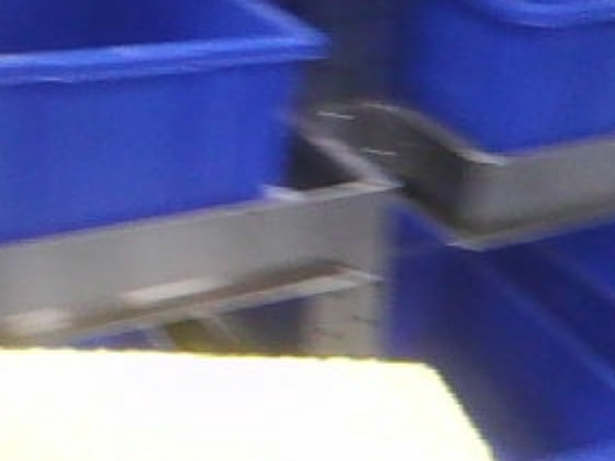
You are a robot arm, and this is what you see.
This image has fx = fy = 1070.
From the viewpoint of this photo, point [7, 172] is 0.809 metres away.
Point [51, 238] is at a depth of 0.845 metres.
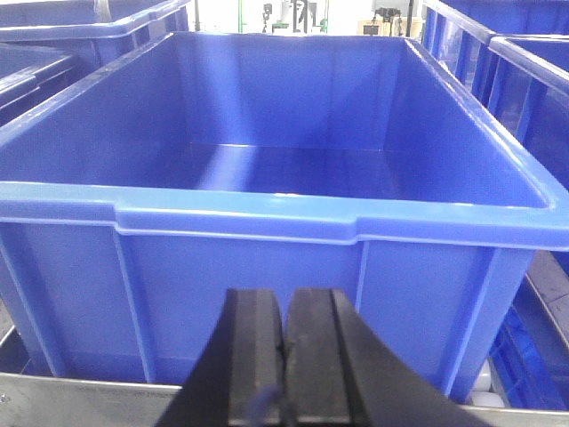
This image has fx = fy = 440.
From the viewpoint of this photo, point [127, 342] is 0.293 metres away.
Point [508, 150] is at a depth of 0.288 metres.
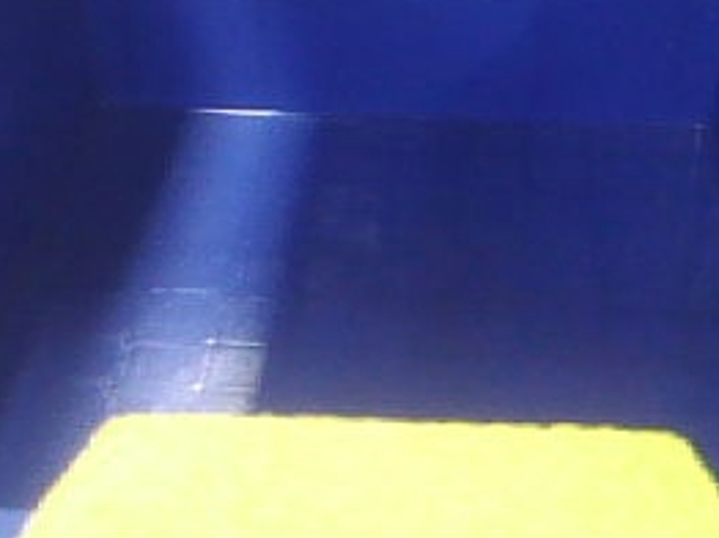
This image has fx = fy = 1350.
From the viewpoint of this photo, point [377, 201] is 0.626 metres away.
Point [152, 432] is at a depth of 0.102 metres.
